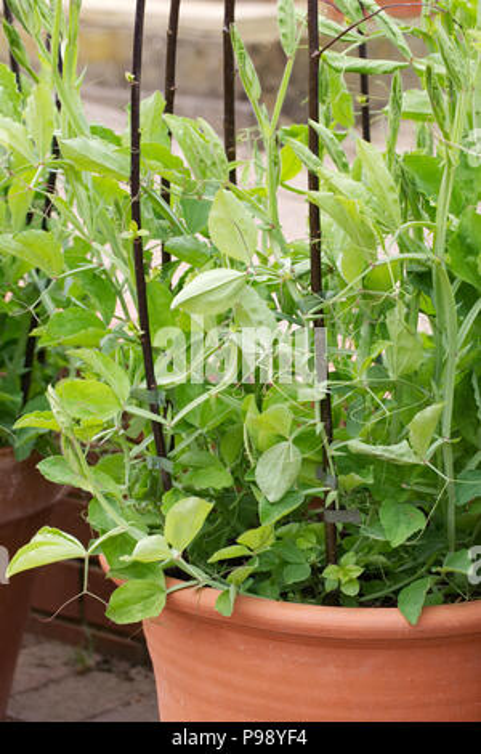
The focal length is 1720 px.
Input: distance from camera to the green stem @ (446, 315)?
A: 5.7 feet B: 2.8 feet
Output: A
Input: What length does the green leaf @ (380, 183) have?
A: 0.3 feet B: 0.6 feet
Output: A
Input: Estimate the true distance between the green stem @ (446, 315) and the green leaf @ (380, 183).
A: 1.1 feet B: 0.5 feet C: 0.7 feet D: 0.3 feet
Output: B
